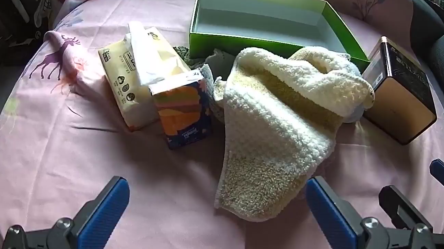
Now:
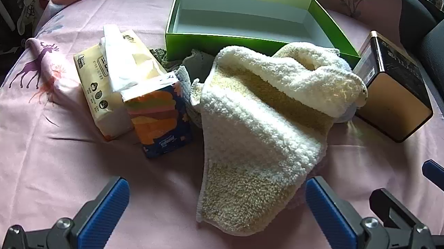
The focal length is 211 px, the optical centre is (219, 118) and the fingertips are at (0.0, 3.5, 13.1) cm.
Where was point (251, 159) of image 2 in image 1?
[268, 150]
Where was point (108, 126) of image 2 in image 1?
[133, 117]
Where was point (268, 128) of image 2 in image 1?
[284, 123]
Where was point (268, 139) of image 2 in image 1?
[284, 133]
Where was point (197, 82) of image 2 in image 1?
[219, 79]
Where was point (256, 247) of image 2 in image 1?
[268, 233]
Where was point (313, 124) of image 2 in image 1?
[324, 122]
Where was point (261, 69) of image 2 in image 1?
[279, 70]
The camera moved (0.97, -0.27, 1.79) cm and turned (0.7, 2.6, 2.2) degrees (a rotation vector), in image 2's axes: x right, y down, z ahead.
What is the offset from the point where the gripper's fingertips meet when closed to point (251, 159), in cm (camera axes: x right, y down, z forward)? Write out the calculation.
Same point in image 1: (268, 150)
Lens distortion: small
Corrected for the turn = (268, 150) rotated by (-0.7, -2.6, -2.2) degrees = (259, 151)
Shift in x = 259 - 251 = 8 px, too small to triangulate
Depth by eye: about 15.2 cm
Right of the camera = (x - centre x) * depth / focal length = (251 - 219) * 15.2 / 211 = 2.3 cm
Down from the camera = (y - centre y) * depth / focal length = (159 - 118) * 15.2 / 211 = 3.0 cm
From the fingertips = (right, down, depth) - fingertips = (2.3, 3.0, 15.2) - (0.0, 3.5, 13.1) = (2.3, -0.5, 2.1) cm
Would closing now pinch that exact spot? no
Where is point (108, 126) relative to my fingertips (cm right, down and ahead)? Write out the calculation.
Same point in image 1: (133, 117)
Lens distortion: too large to triangulate
Depth by eye: about 18.8 cm
Right of the camera: about -11.1 cm
Down from the camera: about 0.8 cm
From the fingertips = (right, down, depth) - fingertips = (-11.1, 0.8, 18.8) - (0.0, 3.5, 13.1) = (-11.1, -2.7, 5.7) cm
Would closing now pinch that exact spot? no
